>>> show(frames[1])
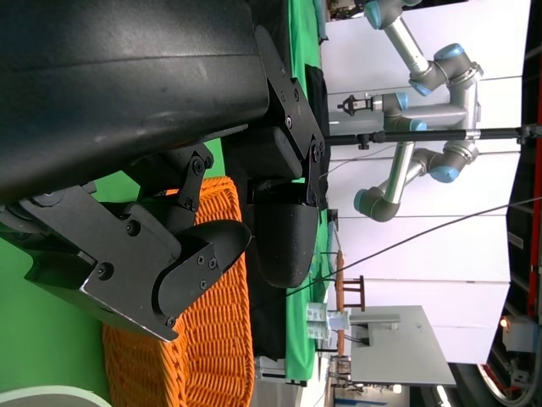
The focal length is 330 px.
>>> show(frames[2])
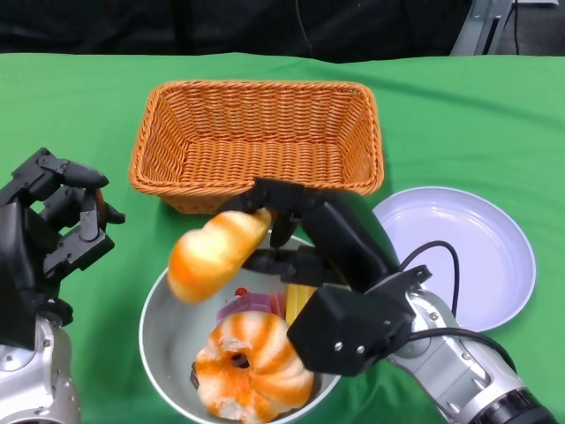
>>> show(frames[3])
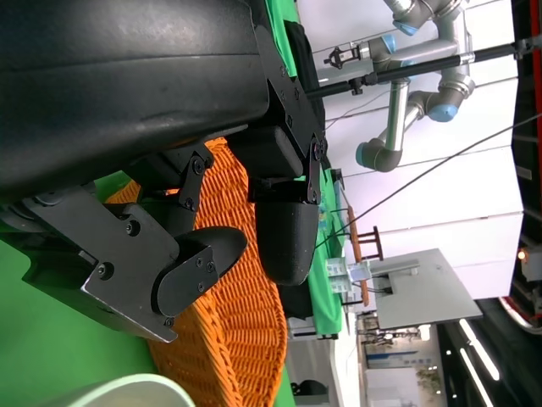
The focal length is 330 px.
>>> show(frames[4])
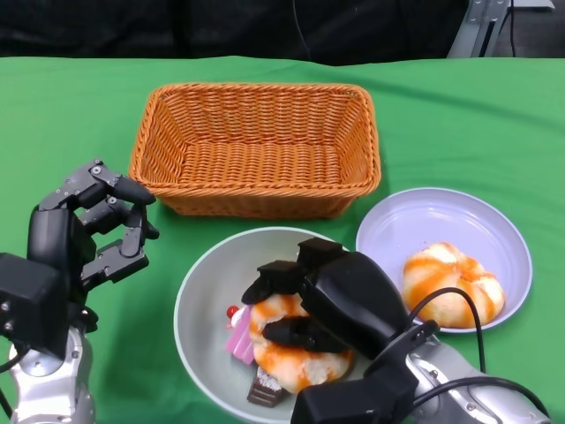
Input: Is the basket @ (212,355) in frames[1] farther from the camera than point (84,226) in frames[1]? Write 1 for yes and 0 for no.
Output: 1
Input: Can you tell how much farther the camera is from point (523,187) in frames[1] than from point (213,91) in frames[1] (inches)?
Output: It's 163.9 inches deeper.
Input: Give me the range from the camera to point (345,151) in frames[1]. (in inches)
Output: 75.9 inches.
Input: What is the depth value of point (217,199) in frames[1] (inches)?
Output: Approximately 16.8 inches.
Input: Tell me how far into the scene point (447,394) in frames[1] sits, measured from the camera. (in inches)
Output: 191.8 inches or so.
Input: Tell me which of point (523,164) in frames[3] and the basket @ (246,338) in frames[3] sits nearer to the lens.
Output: The basket @ (246,338) in frames[3] is nearer.
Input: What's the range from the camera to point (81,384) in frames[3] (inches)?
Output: Depth: 9.6 inches.
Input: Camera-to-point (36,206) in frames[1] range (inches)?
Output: Depth: 2.4 inches.
